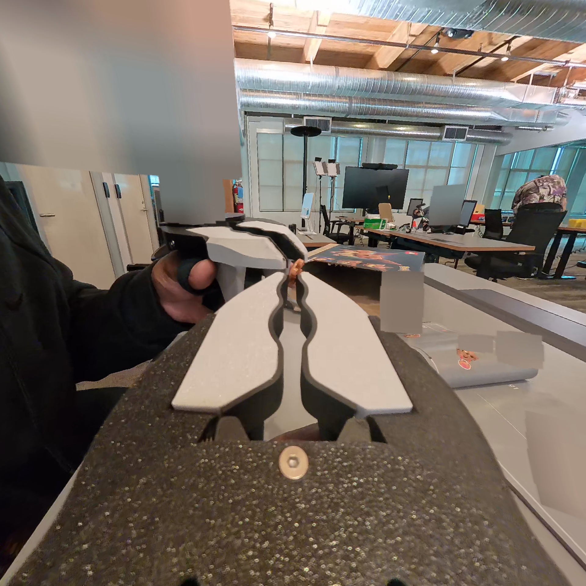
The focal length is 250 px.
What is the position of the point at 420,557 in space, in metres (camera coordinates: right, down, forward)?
(0.020, 0.042, 0.039)

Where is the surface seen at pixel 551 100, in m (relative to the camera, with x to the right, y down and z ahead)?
(4.486, -3.350, 4.274)

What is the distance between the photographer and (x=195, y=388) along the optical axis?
6.8 cm

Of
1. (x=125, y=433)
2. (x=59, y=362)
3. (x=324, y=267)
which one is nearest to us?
(x=125, y=433)

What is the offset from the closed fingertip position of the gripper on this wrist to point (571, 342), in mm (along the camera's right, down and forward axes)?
(421, 84, 227)

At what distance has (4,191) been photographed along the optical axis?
0.248 m

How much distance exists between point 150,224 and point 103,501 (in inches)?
177.12

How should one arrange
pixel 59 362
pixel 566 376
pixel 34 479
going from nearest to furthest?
pixel 34 479 → pixel 59 362 → pixel 566 376

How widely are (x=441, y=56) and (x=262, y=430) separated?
19.423 feet

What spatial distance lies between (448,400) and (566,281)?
533.4cm

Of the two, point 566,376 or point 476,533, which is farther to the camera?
point 566,376

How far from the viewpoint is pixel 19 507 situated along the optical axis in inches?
6.48

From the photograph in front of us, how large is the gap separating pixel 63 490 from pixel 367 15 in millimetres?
3374

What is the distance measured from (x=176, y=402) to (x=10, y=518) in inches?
8.35

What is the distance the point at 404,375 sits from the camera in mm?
73

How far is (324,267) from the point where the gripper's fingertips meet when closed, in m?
0.575

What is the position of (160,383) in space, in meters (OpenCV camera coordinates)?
(-0.037, 0.025, 0.069)

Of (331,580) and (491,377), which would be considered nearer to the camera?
(331,580)

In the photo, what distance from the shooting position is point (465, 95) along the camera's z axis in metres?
4.237

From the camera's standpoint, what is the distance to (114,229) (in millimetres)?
2796

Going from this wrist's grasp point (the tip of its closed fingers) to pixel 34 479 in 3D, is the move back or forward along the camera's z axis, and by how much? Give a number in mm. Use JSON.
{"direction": "forward", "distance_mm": 37}

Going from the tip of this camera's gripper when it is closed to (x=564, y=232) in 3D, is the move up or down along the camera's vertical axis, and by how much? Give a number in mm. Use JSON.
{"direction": "up", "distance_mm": 816}

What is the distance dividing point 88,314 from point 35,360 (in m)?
0.071

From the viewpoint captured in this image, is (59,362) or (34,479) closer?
(34,479)

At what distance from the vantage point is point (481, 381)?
0.263m

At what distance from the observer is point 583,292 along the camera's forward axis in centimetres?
316.8

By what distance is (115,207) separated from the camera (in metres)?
2.857
